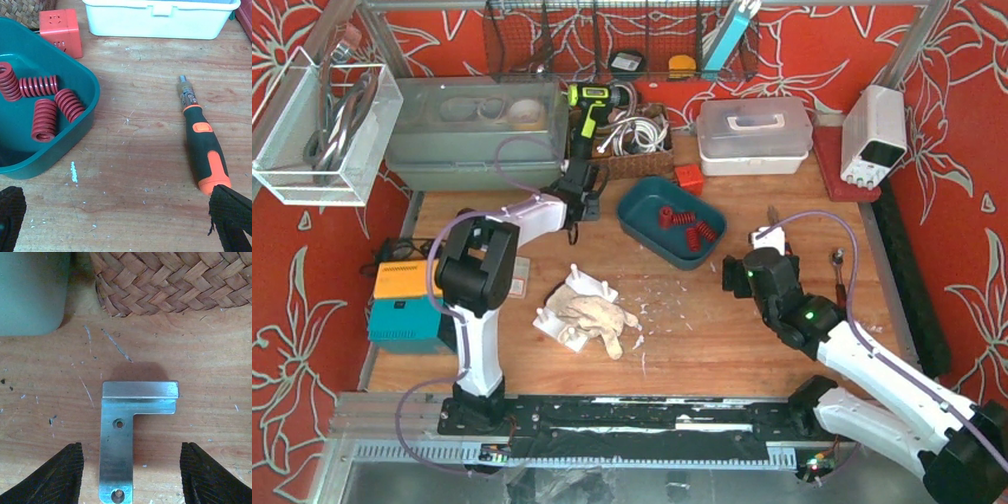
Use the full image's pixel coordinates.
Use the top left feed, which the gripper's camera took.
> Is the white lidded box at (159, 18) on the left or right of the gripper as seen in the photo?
right
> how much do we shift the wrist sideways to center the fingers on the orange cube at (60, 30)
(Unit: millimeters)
left 89 millimeters
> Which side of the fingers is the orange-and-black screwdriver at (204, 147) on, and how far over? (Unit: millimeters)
right 101 millimeters
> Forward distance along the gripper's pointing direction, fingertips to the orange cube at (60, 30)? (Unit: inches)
10.5 inches
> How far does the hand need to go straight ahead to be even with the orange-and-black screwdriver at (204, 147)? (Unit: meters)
0.134 meters
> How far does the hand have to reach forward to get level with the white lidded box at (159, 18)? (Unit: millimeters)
332 millimeters
